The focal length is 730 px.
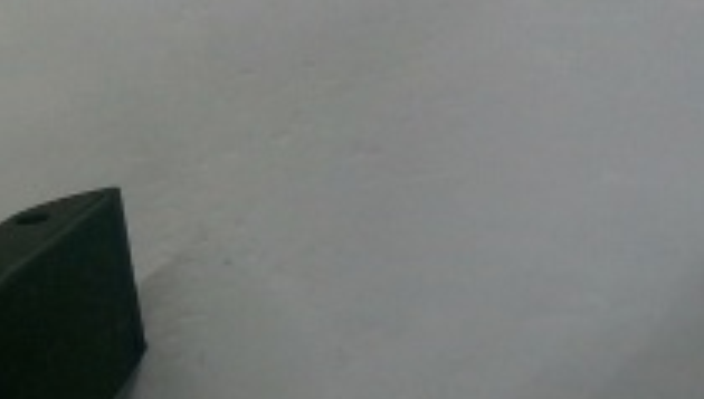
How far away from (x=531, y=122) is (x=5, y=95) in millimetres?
82

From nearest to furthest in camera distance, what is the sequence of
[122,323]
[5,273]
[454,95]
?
[5,273], [122,323], [454,95]

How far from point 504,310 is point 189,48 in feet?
0.217

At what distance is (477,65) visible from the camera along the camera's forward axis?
0.117 meters

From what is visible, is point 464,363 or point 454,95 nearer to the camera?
point 464,363

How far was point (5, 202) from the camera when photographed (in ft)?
0.368

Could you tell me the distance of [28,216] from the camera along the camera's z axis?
83 millimetres

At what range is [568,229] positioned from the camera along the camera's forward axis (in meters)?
0.102

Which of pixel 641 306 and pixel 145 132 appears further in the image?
pixel 145 132

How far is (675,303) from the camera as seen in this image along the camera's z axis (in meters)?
0.095

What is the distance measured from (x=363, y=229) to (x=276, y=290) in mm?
15

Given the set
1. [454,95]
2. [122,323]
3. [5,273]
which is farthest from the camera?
[454,95]

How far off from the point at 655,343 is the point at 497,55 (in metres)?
0.052

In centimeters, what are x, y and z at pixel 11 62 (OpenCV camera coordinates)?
(-5.4, -2.2, 12.4)

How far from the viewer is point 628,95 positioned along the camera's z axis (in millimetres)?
112

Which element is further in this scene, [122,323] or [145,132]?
[145,132]

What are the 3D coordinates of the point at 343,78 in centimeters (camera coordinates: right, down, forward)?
(-0.1, -1.9, 11.7)

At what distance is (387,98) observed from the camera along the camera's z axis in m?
0.115

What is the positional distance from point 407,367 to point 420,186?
0.027m

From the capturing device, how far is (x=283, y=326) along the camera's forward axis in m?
0.099

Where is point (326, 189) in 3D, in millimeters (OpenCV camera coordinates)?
(-3, -1, 108)

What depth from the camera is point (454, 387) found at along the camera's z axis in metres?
0.093

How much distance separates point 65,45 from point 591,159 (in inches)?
3.39
